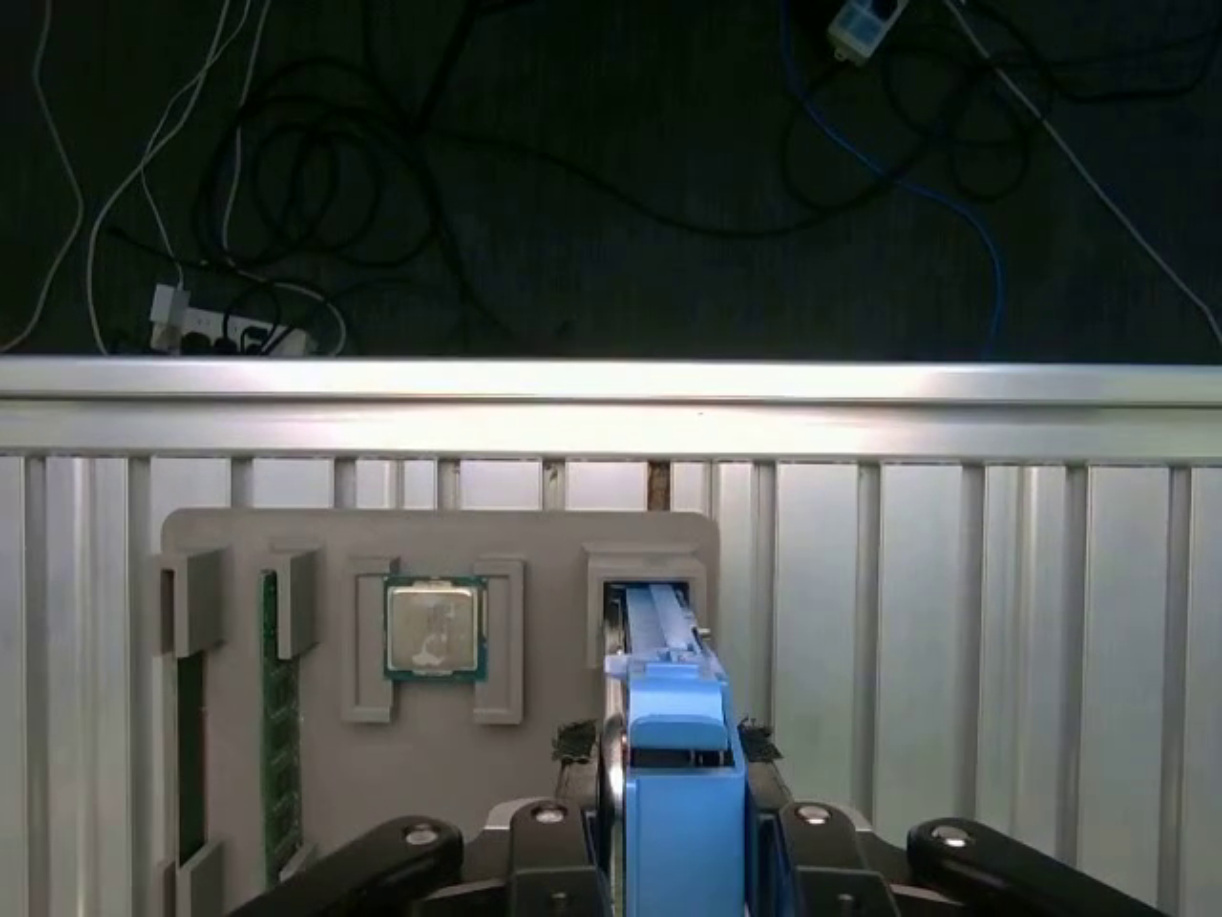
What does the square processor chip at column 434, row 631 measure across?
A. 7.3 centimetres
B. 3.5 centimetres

B. 3.5 centimetres

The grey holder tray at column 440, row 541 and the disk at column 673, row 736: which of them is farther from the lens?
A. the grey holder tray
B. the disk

A. the grey holder tray

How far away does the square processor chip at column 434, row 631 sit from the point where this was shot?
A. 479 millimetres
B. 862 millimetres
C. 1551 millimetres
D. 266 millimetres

D. 266 millimetres

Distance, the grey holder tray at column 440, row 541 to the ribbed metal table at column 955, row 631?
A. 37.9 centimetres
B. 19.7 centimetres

B. 19.7 centimetres

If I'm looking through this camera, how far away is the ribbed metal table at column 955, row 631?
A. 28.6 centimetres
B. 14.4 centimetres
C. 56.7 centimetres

A. 28.6 centimetres

